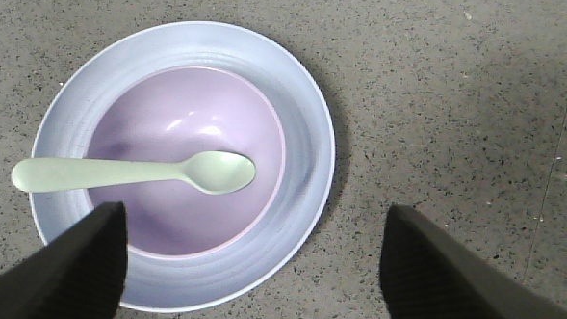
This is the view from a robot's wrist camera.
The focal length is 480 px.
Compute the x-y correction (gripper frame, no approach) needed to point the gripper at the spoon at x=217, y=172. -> 2.7 centimetres to the left, 8.7 centimetres down
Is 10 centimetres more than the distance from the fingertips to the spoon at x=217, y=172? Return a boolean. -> false
